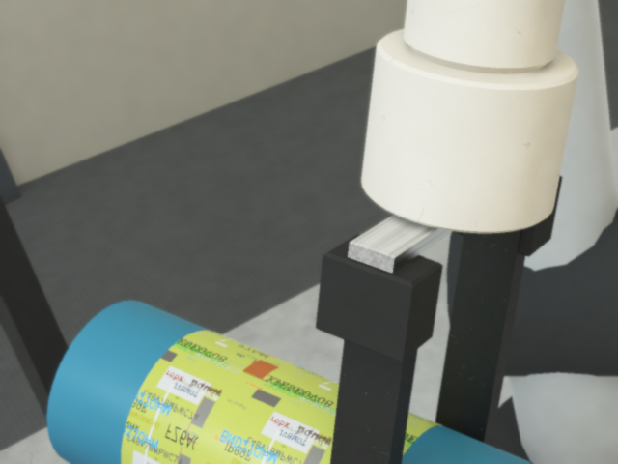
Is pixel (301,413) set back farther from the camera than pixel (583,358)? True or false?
False.

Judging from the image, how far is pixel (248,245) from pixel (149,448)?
About 248.8 cm.

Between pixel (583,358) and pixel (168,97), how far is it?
About 292.5 cm.

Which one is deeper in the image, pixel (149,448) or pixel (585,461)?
Pixel (585,461).

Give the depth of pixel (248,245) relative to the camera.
About 296.9 cm.

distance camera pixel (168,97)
About 357.9 cm.

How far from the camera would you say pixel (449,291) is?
About 76.1 cm.

